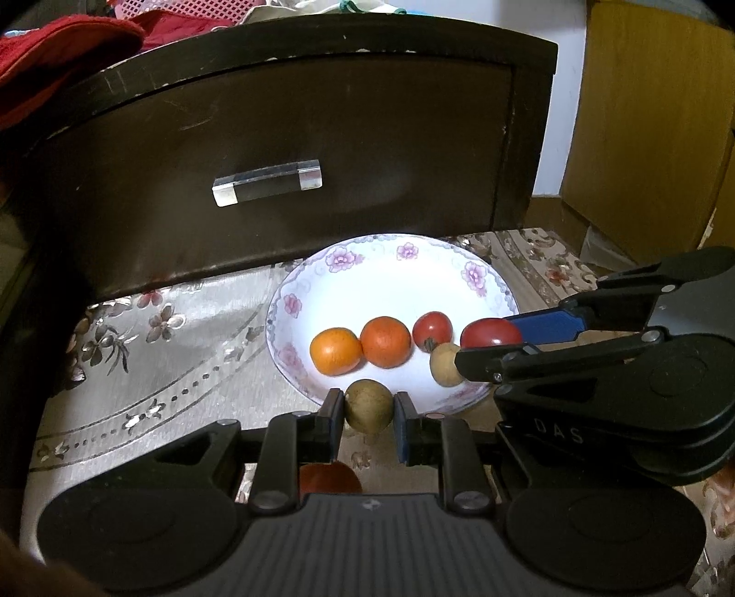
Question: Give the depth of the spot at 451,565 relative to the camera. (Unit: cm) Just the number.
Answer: 4.3

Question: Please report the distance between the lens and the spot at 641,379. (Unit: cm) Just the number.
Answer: 7.1

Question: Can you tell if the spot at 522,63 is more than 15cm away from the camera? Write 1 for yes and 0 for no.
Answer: 1

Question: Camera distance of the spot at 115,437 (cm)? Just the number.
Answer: 19.6

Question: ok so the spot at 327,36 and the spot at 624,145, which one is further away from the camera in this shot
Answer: spot at 624,145

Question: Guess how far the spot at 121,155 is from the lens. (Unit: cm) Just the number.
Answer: 20.5

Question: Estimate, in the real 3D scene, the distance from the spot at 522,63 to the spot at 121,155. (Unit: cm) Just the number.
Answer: 35.8

